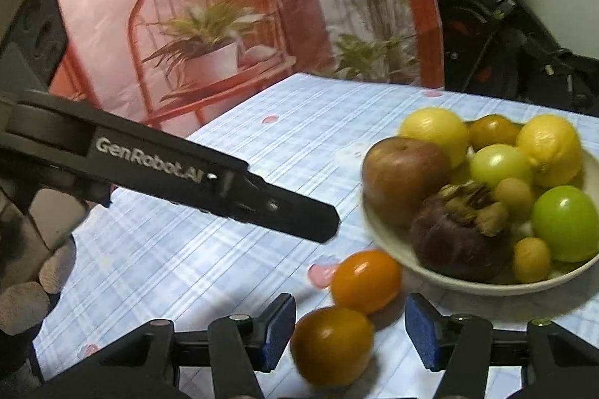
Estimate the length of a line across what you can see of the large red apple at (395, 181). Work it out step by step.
Real size: about 5.8 cm
Edge pixels: (373, 211), (428, 141)
Size in the image = sqrt((428 - 373)^2 + (211 - 141)^2) = 89 px
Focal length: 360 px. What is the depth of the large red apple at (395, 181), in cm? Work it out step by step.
Depth = focal length * real size / size in the image = 360 * 5.8 / 89 = 23.5 cm
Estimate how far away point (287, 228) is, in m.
0.14
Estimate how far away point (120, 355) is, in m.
0.07
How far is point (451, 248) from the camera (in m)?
0.18
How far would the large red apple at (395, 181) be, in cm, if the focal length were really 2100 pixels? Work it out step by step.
Depth = focal length * real size / size in the image = 2100 * 5.8 / 89 = 136.9 cm
